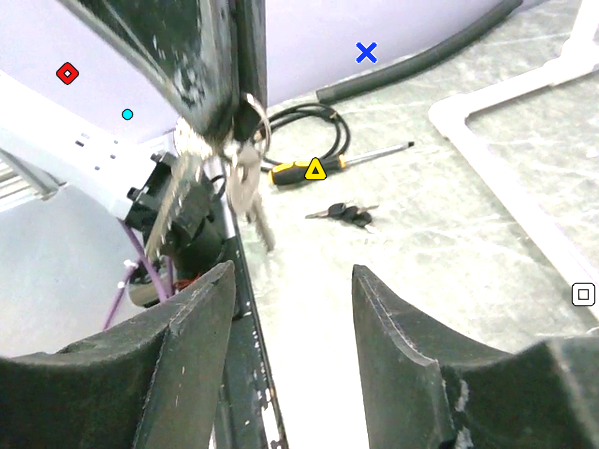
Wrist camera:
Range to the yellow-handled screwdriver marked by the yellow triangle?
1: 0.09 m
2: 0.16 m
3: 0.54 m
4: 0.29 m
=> 3
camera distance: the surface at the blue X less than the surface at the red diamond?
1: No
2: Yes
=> 1
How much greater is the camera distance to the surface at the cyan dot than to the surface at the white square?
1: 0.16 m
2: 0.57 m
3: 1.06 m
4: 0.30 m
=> 4
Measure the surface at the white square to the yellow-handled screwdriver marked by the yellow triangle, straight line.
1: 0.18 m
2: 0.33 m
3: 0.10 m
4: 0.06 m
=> 2
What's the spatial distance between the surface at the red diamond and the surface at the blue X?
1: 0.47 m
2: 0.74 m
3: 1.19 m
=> 1
